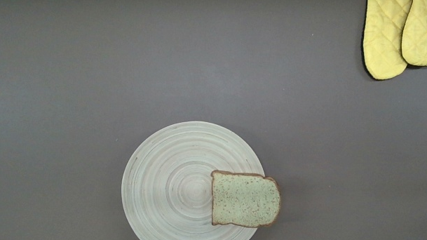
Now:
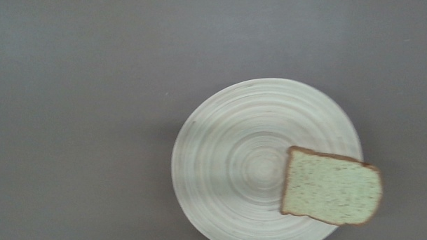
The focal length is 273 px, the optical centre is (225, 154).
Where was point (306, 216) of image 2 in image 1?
[231, 224]
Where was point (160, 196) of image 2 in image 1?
[115, 223]
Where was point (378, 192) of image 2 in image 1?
[277, 197]
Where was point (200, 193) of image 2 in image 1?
[146, 214]
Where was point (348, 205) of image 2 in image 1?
[258, 210]
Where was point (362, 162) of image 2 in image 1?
[264, 176]
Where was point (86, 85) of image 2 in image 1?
[53, 137]
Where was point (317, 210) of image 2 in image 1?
[238, 218]
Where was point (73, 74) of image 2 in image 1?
[43, 130]
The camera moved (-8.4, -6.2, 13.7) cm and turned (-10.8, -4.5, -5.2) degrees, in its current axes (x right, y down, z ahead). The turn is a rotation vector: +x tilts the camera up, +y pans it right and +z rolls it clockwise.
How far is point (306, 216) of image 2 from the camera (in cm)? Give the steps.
Match in image 1: (231, 224)
Lens distortion: small
Corrected for the turn = (231, 224) rotated by (10.8, 4.5, 5.2) degrees = (248, 173)
Parallax in x = 248 - 306 = -58 px
Pixels from centre = 248 - 225 = 23 px
Depth = (focal length * move right - pixels from centre * move ahead) / parallax = (273 * (-8.4) - 23 * 13.7) / (-58) = (-2293.2 - 315.1) / (-58) = -2608.3 / (-58) = 45.0 cm
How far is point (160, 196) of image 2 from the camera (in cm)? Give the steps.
Match in image 1: (115, 223)
Lens distortion: small
Corrected for the turn = (115, 223) rotated by (10.8, 4.5, 5.2) degrees = (138, 160)
Parallax in y = 160 - 196 = -36 px
Pixels from centre = 160 - 154 = 6 px
Depth = (focal length * move down - pixels from centre * move ahead) / parallax = (273 * (-6.2) - 6 * 13.7) / (-36) = (-1692.6 - 82.2) / (-36) = -1774.8 / (-36) = 49.3 cm
